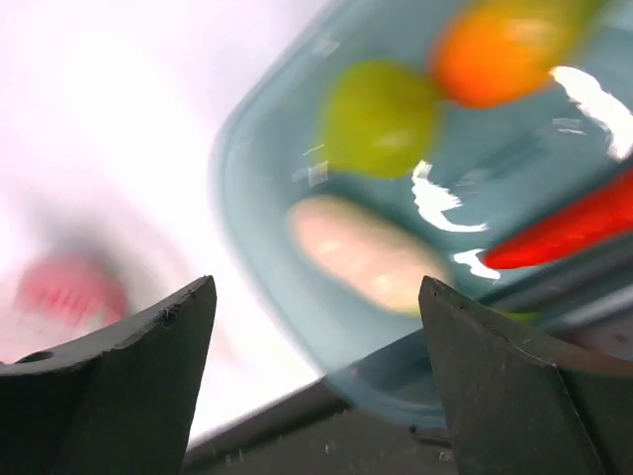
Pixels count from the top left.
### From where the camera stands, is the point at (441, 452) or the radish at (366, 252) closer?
the radish at (366, 252)

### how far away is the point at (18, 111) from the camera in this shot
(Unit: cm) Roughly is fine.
43 cm

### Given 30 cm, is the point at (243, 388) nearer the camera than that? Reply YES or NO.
NO

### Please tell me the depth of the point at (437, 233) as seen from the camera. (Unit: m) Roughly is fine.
0.30 m

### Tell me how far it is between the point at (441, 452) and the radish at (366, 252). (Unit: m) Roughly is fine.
0.23 m

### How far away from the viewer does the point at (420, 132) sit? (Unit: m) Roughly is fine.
0.23 m

